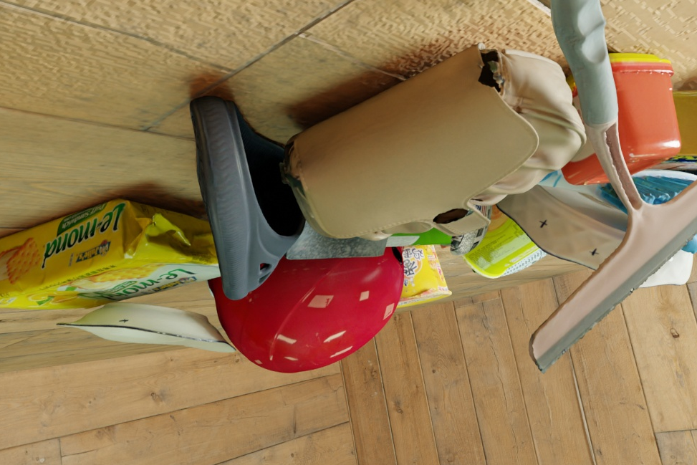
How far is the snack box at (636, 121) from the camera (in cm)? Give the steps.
Edges: (632, 52), (632, 173)
Real span across the view ≈ 9.2 cm
Span in the image = 173 − 52 = 121 px
Focal length ≈ 660 px
Distance from the camera = focal length × real span / span in the image = 660 × 9.2 / 121 = 50.2 cm
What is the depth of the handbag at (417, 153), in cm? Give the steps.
Edges: (307, 221), (568, 87)
Real span across the view ≈ 20.9 cm
Span in the image = √((568 − 307)² + (221 − 87)²) = 293 px
Distance from the camera = focal length × real span / span in the image = 660 × 20.9 / 293 = 47.1 cm
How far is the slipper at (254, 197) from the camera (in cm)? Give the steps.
Edges: (204, 96), (250, 292)
Real span across the view ≈ 15.4 cm
Span in the image = √((250 − 204)² + (292 − 96)²) = 201 px
Distance from the camera = focal length × real span / span in the image = 660 × 15.4 / 201 = 50.6 cm
